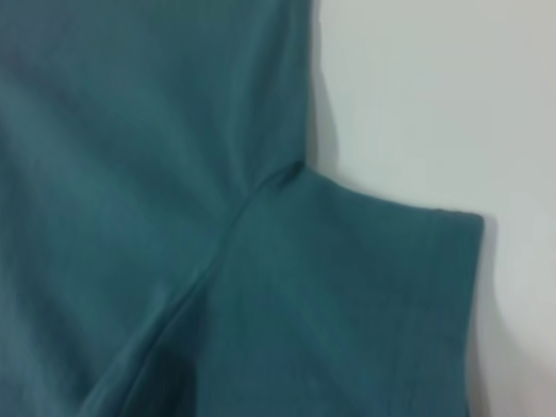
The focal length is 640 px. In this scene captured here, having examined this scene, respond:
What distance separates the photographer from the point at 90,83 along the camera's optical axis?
37.7 centimetres

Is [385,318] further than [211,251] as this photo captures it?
No

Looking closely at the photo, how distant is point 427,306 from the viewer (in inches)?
9.31

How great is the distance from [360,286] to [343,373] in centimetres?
3.4

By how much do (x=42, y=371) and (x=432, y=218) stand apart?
18.3 centimetres

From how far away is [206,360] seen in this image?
0.865 feet

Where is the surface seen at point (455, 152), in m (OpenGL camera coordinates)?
(0.072, 0.023, -0.262)

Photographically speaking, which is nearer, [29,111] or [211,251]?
[211,251]

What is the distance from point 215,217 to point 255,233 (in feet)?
0.07

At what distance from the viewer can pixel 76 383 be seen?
28.0cm

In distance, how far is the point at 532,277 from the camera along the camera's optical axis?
22.6cm

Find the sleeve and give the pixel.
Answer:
[374, 317]

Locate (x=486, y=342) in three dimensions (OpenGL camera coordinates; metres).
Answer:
(0.072, -0.046, -0.222)

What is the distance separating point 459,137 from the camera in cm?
26.4

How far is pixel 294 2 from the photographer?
341mm

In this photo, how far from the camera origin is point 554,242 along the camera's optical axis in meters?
0.23

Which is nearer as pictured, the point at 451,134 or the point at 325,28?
the point at 451,134

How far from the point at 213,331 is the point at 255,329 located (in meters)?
0.02
